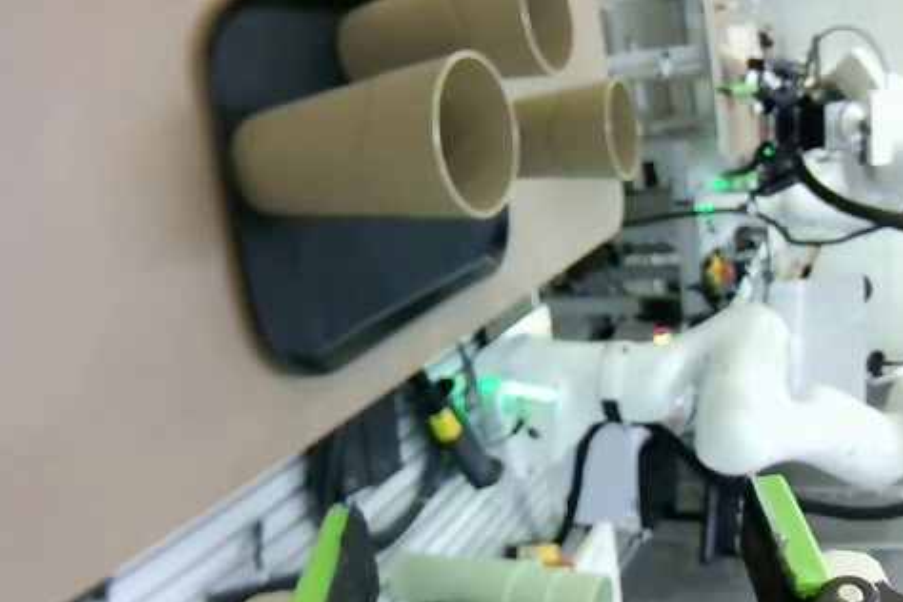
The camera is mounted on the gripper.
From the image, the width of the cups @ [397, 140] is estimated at 7.5 centimetres.
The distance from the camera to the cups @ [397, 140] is 32.7 centimetres.
